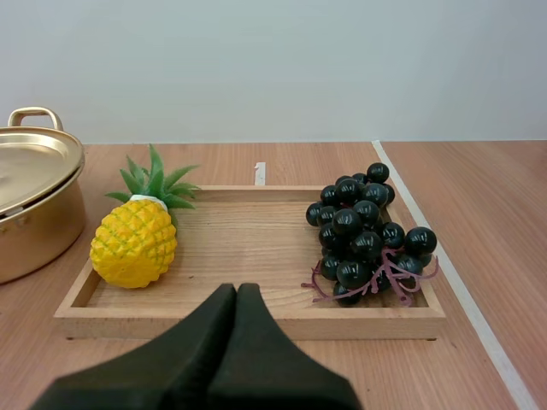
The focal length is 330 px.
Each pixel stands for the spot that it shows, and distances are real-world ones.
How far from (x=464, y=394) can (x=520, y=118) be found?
416 mm

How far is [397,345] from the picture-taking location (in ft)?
0.735

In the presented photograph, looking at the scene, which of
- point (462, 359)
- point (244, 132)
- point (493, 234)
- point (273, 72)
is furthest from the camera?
point (244, 132)

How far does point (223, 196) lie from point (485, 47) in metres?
0.364

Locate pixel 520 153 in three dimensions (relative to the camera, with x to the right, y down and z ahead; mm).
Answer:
(332, -74, 444)

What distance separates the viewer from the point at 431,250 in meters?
0.224

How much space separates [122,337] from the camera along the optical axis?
22.8 centimetres

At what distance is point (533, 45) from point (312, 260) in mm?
390

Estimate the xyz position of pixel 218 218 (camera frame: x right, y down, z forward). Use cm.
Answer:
(-5.6, 1.0, 32.2)

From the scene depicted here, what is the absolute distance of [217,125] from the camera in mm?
457

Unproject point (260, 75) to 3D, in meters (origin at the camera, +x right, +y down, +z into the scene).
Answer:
(-0.020, -0.168, 0.417)

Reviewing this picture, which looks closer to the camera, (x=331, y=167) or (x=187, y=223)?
(x=187, y=223)

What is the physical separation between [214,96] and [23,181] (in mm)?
244

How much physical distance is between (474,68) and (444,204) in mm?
196

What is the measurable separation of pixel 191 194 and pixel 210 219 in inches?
1.30

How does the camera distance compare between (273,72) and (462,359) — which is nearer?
(462,359)

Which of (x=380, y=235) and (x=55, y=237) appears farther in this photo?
(x=55, y=237)

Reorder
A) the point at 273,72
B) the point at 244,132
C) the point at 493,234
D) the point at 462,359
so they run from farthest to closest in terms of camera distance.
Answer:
1. the point at 244,132
2. the point at 273,72
3. the point at 493,234
4. the point at 462,359

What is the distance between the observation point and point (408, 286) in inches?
8.68

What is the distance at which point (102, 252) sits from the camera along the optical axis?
8.70 inches

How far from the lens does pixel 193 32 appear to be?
386 millimetres

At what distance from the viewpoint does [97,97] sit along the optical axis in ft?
1.417

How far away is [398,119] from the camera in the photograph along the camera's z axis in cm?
45.4
